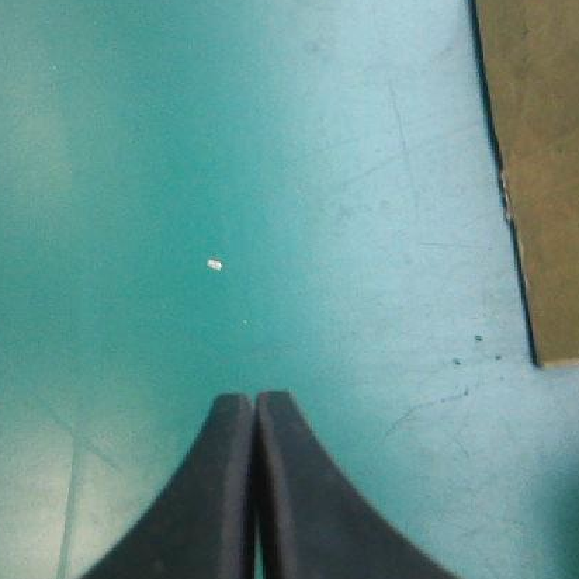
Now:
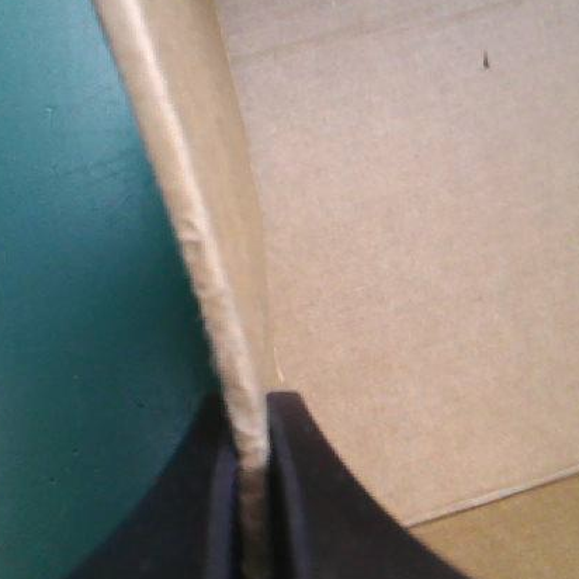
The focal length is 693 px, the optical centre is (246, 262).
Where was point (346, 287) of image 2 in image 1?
out of view
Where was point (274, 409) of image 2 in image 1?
on the gripper
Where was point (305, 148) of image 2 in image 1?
out of view
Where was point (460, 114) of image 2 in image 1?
out of view
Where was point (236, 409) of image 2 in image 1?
moved
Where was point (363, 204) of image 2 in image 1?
out of view
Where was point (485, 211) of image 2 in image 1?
out of view
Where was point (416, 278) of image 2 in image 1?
out of view
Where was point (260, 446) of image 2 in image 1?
moved
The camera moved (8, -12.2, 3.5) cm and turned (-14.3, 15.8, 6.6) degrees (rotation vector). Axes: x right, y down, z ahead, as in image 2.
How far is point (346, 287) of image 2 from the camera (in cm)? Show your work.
In image 1: out of view, so can't triangulate
Estimated depth: about 25.4 cm
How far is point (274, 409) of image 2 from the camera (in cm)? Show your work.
In image 1: it moves with the camera, so can't triangulate
Estimated depth: about 10.7 cm
